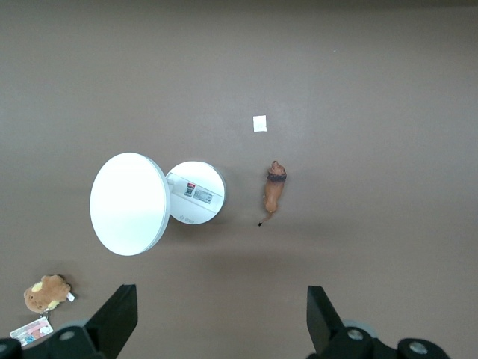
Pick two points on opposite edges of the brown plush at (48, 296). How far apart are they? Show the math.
True size ≈ 5.6 cm
Edges: (38, 283), (56, 306)
Apparent size = sqrt((56 - 38)^2 + (306 - 283)^2) = 29 px
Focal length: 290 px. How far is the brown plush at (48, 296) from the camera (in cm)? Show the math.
Depth = focal length * true size / apparent size = 290 * 5.6 / 29 = 56.0 cm
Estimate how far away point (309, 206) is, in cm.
55.8
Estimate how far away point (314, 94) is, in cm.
54.2
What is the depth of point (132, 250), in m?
0.316
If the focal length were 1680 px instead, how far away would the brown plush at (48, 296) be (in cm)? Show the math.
Depth = focal length * true size / apparent size = 1680 * 5.6 / 29 = 324.4 cm
